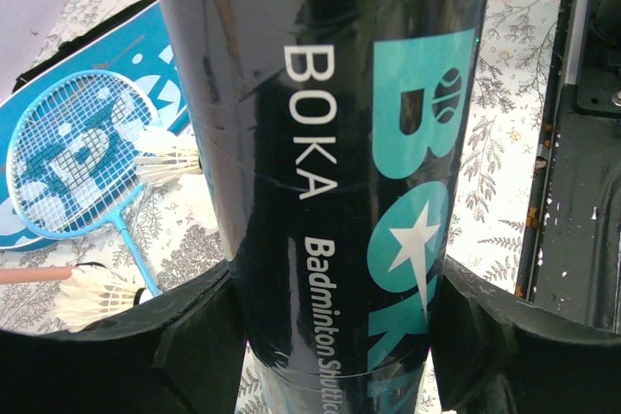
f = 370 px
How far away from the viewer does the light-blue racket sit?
Roughly 42.7 centimeters.
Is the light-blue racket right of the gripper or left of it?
Confirmed: left.
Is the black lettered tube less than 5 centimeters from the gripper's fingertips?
No
